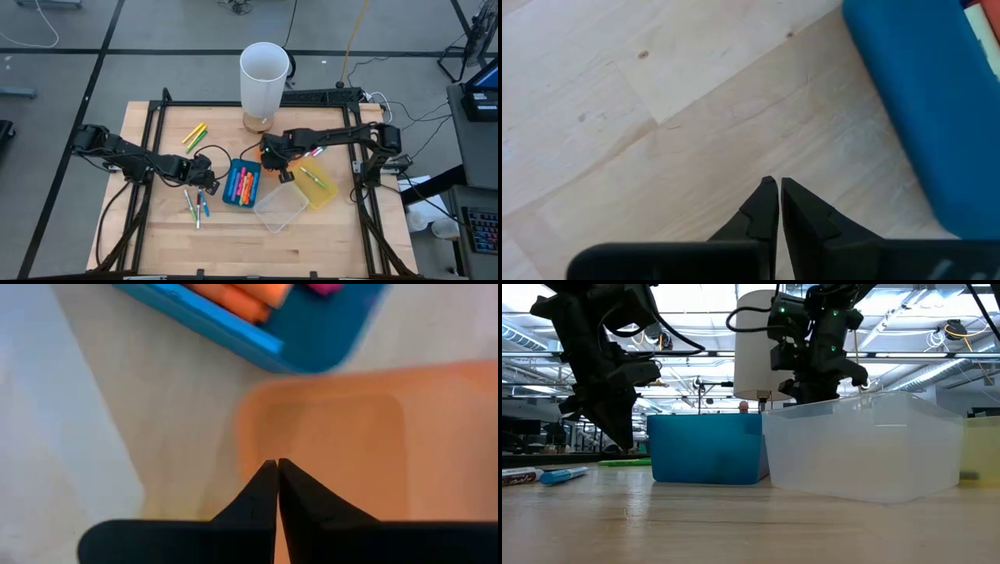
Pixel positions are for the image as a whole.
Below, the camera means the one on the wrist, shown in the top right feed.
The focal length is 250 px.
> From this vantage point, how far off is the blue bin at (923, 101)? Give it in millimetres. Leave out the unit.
137
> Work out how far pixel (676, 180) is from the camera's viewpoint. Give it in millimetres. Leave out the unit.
141
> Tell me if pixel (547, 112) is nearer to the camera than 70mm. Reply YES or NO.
NO
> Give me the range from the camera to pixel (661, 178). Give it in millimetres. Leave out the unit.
140
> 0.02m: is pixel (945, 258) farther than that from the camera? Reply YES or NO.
YES
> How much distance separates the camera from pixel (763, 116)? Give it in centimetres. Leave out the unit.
14.9
